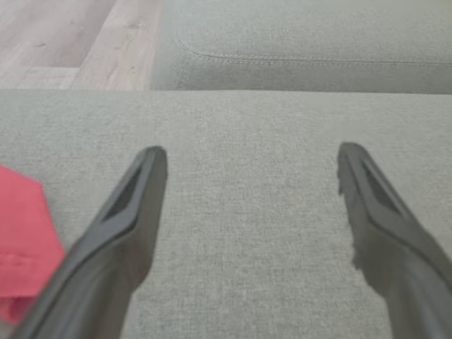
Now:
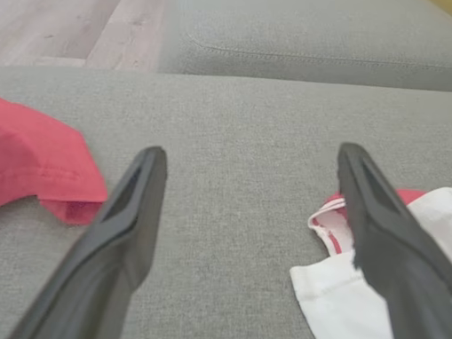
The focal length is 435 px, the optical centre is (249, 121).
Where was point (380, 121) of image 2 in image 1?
[411, 142]
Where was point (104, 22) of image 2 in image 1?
[98, 27]
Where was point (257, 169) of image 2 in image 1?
[265, 221]
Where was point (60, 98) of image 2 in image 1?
[24, 134]
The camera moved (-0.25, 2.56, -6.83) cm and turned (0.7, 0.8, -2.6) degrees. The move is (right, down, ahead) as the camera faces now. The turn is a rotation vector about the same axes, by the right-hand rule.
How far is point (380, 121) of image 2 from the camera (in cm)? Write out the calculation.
Same point in image 1: (411, 142)
Lens distortion: small
With the camera's turn undone = (411, 142) rotated by (-0.7, -0.8, 2.6) degrees = (403, 154)
Parallax in y = 154 - 121 = 33 px
Pixels from centre = 154 - 121 = 33 px
Depth = (focal length * move down - pixels from centre * move ahead) / parallax = (435 * 2.56 - 33 * (-6.83)) / 33 = (1113.6 - (-225.39)) / 33 = 1338.99 / 33 = 40.6 cm
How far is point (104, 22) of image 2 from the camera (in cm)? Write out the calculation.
Same point in image 1: (98, 27)
Lens distortion: small
With the camera's turn undone = (98, 27) rotated by (-0.7, -0.8, 2.6) degrees = (96, 25)
Parallax in x = 96 - 104 = -8 px, too small to triangulate
Estimated depth ≈ 152.2 cm
